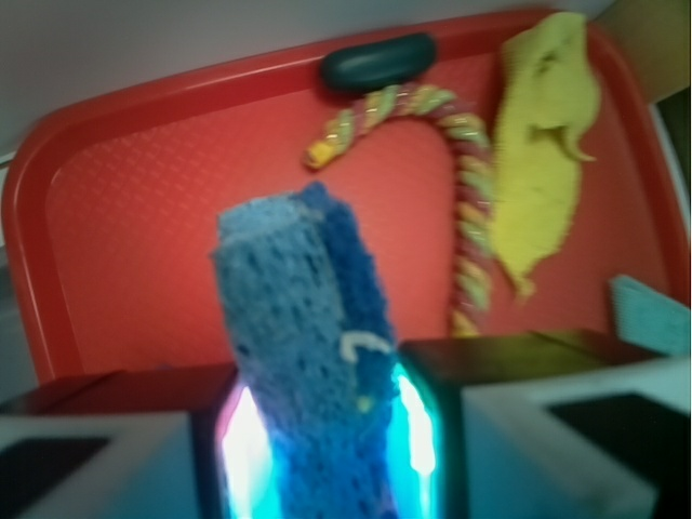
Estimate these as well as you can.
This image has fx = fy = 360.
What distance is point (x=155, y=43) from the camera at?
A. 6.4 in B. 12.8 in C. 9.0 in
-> A
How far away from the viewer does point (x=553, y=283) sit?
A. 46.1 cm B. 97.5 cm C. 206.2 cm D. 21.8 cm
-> D
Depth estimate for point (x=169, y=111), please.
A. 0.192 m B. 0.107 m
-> A
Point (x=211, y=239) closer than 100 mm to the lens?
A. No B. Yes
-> A
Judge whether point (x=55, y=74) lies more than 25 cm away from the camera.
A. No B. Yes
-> A
